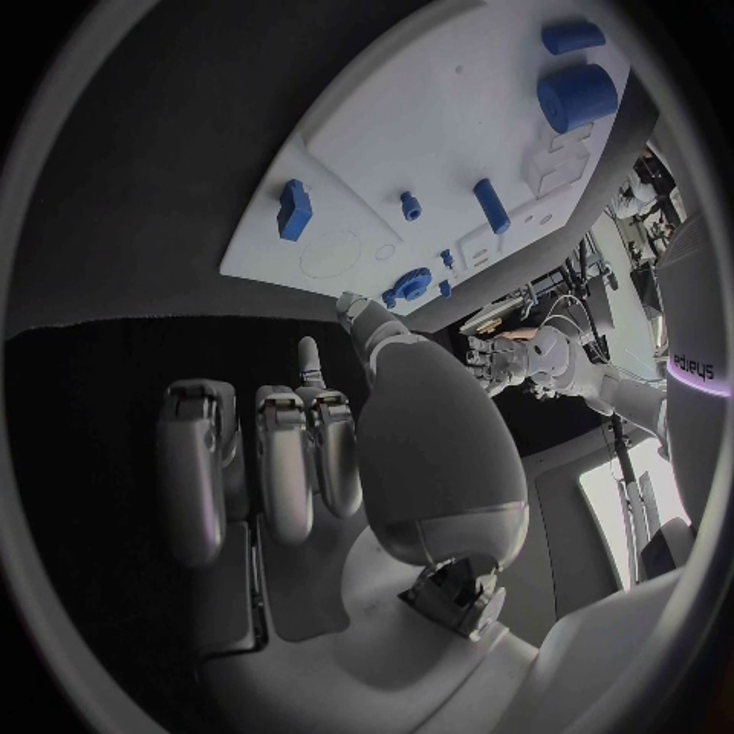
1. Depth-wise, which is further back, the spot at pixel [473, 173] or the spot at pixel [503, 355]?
the spot at pixel [503, 355]
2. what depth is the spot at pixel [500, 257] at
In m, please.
about 0.318 metres
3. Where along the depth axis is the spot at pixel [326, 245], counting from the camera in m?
about 0.171 metres
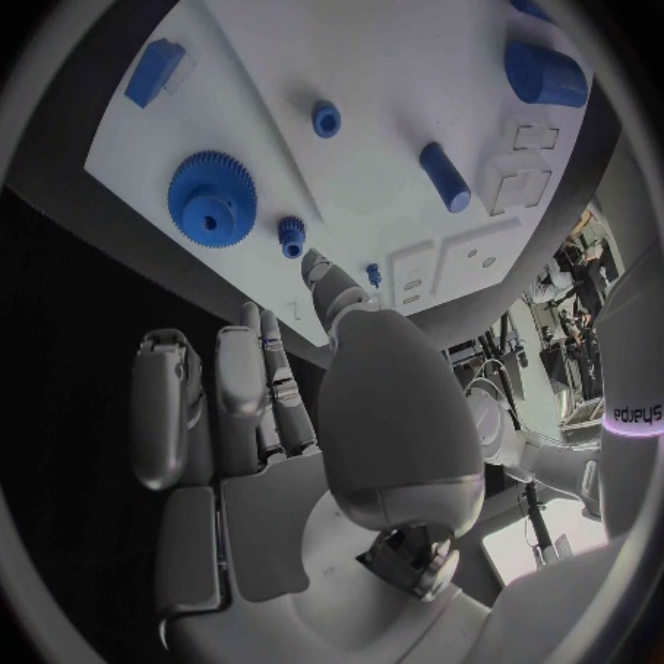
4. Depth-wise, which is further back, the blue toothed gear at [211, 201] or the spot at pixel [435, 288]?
the spot at pixel [435, 288]
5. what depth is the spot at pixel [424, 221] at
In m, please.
about 0.164 metres
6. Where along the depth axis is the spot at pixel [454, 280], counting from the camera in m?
about 0.257 metres
